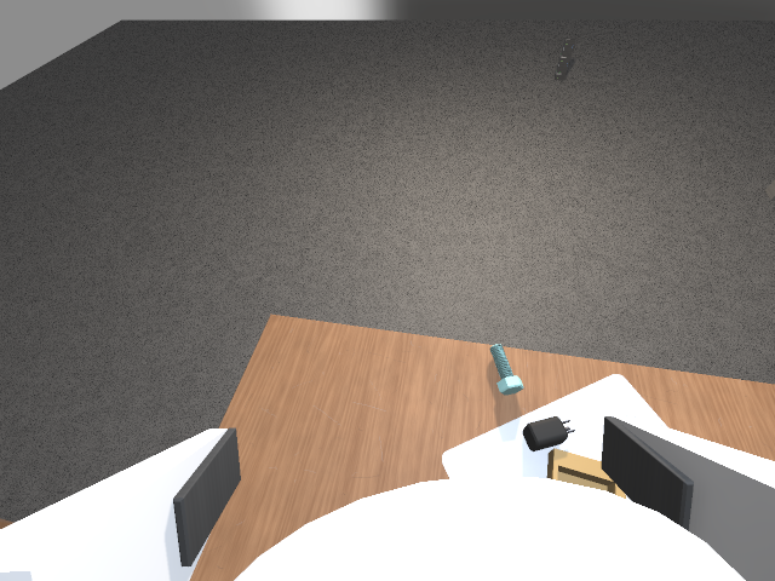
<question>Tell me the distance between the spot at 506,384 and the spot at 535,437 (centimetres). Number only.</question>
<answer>8</answer>
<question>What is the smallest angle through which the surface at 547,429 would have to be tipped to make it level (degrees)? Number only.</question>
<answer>1</answer>
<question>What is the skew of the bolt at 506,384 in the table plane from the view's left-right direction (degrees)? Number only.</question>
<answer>81</answer>
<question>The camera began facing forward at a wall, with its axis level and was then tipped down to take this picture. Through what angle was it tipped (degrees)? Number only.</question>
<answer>52</answer>
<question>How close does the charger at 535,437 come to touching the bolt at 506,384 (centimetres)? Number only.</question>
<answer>5</answer>
